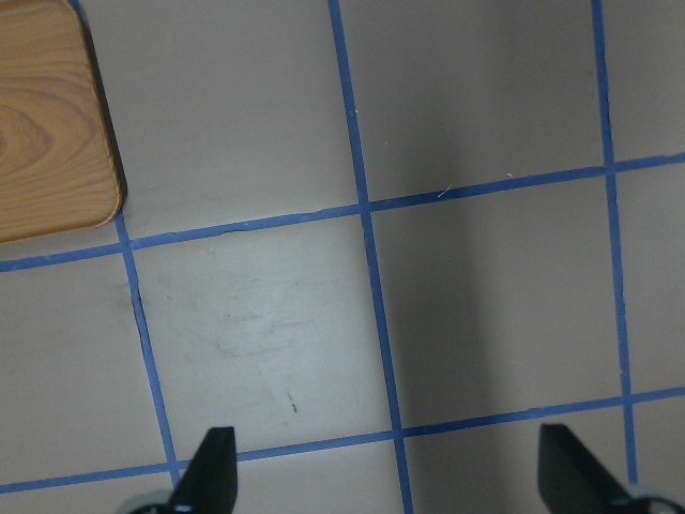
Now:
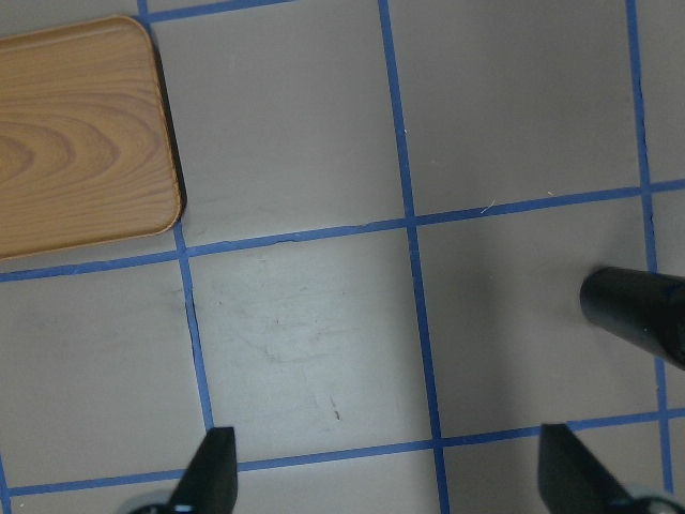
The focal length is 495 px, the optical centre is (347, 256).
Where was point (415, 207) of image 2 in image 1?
[369, 192]
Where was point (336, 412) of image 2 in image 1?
[293, 406]
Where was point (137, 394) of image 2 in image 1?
[87, 392]
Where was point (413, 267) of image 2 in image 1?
[368, 255]
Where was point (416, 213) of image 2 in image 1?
[371, 199]
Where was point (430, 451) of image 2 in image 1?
[391, 442]
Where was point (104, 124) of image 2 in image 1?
[35, 111]
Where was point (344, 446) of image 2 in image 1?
[302, 439]
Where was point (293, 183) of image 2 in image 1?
[240, 170]
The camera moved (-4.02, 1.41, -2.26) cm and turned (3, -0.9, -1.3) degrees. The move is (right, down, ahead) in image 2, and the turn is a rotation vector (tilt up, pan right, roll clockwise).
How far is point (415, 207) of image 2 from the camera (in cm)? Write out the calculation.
Match in image 1: (369, 192)
Lens distortion: small
Corrected for the turn = (369, 192) rotated by (-3, 0.9, 1.3) degrees = (378, 219)
Shift in x = 378 - 415 = -37 px
Pixels from centre = 378 - 347 = 31 px
Depth = (focal length * move right - pixels from centre * move ahead) / shift = (495 * (-4.02) - 31 * (-2.26)) / (-37) = (-1989.9 - (-70.06)) / (-37) = -1919.84 / (-37) = 51.9 cm
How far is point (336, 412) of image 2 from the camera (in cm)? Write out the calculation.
Match in image 1: (293, 406)
Lens distortion: small
Corrected for the turn = (293, 406) rotated by (-3, 0.9, 1.3) degrees = (296, 433)
Shift in x = 296 - 336 = -40 px
Pixels from centre = 296 - 347 = -51 px
Depth = (focal length * move right - pixels from centre * move ahead) / shift = (495 * (-4.02) - (-51) * (-2.26)) / (-40) = (-1989.9 - 115.26) / (-40) = -2105.16 / (-40) = 52.6 cm
